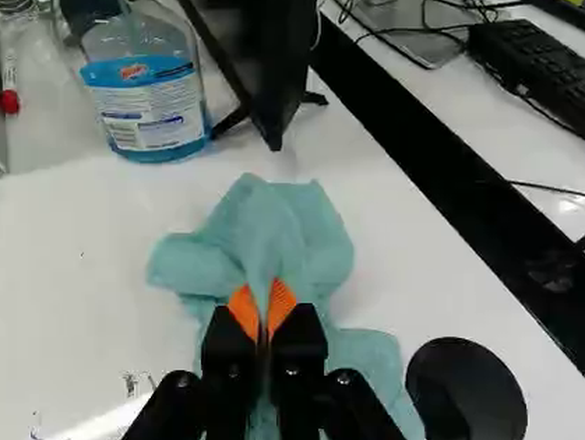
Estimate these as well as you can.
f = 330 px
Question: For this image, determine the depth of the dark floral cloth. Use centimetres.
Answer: This image doesn't seem to have a dark floral cloth in it.

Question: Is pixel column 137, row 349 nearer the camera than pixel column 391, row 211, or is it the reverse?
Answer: Pixel column 137, row 349, by the look of it.

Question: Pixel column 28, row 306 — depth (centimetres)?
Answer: Around 26.4 cm.

